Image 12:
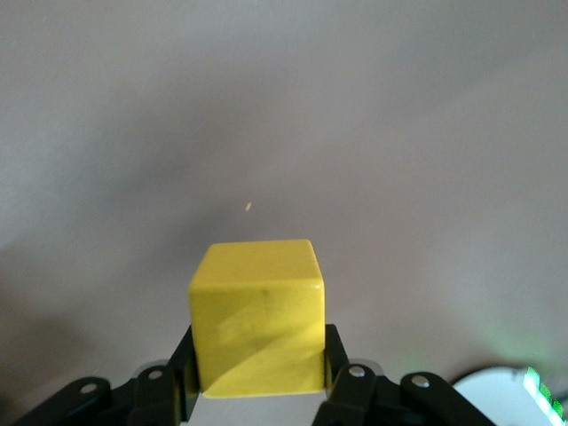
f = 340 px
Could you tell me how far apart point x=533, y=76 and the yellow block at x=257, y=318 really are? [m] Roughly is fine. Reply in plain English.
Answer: Close to 0.36 m.
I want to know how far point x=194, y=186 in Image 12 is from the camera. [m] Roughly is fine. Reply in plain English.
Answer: It's about 0.34 m away.
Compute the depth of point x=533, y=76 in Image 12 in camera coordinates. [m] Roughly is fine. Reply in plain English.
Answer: Depth: 0.33 m.
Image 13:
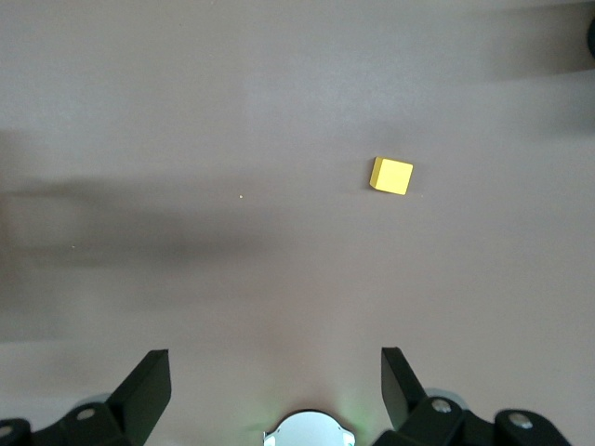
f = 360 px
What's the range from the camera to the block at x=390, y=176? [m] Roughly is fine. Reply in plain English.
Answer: 0.57 m.
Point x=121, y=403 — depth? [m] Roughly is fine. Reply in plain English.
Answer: I'd estimate 0.11 m.
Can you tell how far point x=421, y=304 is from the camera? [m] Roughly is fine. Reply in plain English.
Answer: 0.68 m, roughly.
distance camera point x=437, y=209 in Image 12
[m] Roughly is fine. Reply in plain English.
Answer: It's about 0.39 m away.
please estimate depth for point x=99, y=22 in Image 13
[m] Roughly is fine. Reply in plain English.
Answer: Around 0.55 m.
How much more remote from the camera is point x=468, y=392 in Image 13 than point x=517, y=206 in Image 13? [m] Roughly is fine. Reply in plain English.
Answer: Roughly 0.10 m farther from the camera.
